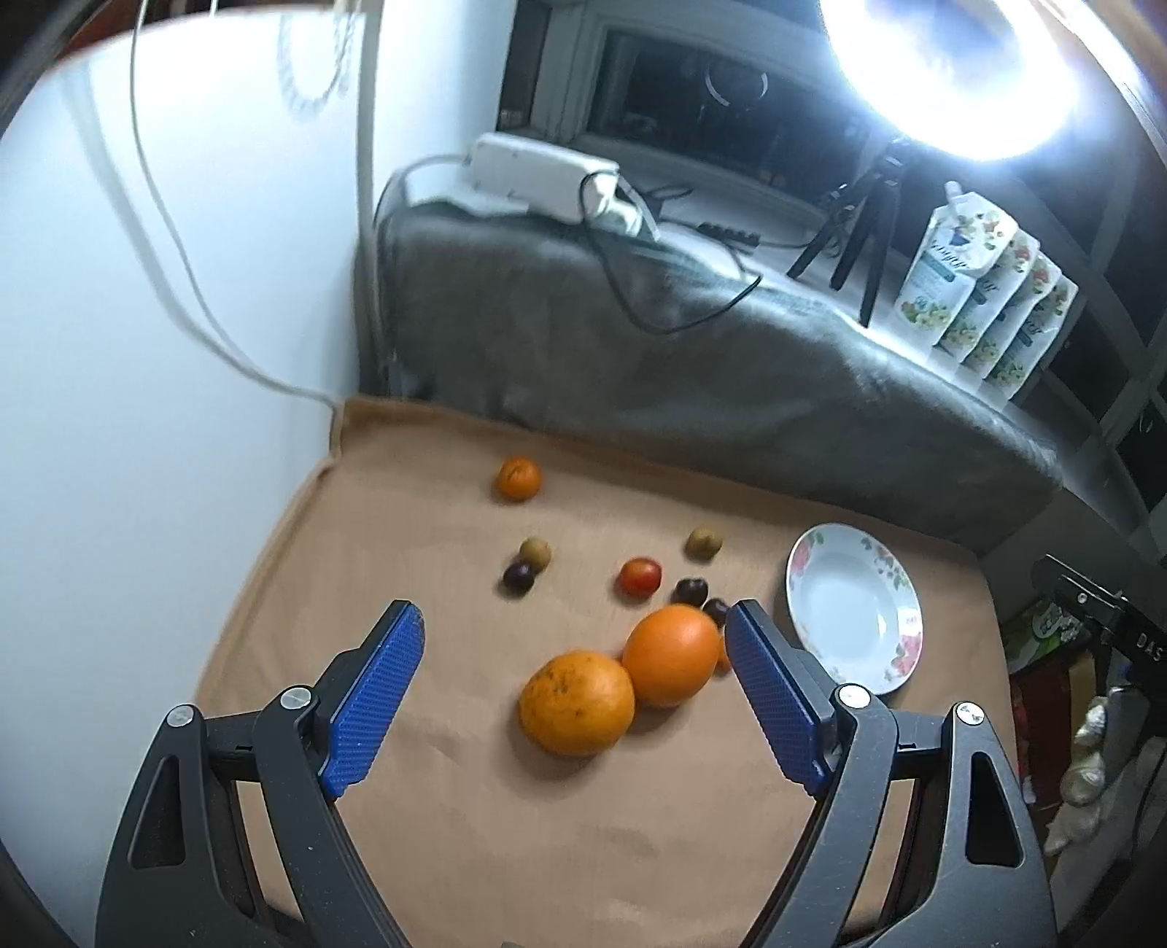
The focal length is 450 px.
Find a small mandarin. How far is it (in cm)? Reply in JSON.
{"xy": [518, 478], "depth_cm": 36.6}
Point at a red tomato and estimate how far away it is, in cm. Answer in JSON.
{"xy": [640, 577], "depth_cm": 33.3}
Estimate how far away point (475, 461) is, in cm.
39.7
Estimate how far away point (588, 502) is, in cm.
39.4
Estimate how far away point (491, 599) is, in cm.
32.2
